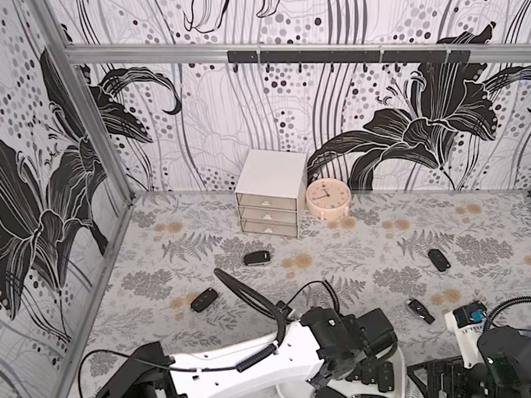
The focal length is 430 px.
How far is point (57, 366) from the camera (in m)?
0.957
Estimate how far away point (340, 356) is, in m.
0.546
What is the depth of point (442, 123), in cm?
110.6
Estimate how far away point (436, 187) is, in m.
1.262
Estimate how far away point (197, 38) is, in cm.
93.0
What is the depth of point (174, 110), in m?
1.070
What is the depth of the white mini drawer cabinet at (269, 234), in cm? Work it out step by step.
Real size ≈ 15.9 cm
Opposite edges: (240, 230), (298, 239)
Size in the image = sqrt((298 - 240)^2 + (239 - 230)^2) = 59 px
Distance from the camera = focal length * real size / size in the image = 430 * 15.9 / 59 = 115.9 cm
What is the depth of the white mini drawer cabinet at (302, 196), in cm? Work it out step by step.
Real size ≈ 22.5 cm
Opposite edges: (298, 239), (305, 153)
Size in the image = sqrt((305 - 298)^2 + (239 - 153)^2) = 86 px
Distance from the camera = focal length * real size / size in the image = 430 * 22.5 / 86 = 112.5 cm
